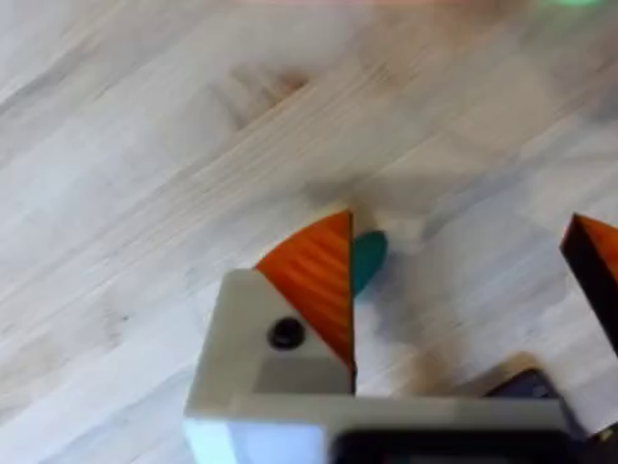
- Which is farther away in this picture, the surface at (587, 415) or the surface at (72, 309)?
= surface at (72, 309)
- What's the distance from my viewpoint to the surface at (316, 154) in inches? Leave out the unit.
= 15.4
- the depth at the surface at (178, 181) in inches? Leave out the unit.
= 16.1
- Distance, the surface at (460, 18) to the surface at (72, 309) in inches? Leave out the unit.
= 16.2
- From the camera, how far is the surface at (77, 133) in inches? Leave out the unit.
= 16.9
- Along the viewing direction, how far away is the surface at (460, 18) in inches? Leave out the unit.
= 15.2
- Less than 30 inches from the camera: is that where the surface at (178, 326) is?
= yes
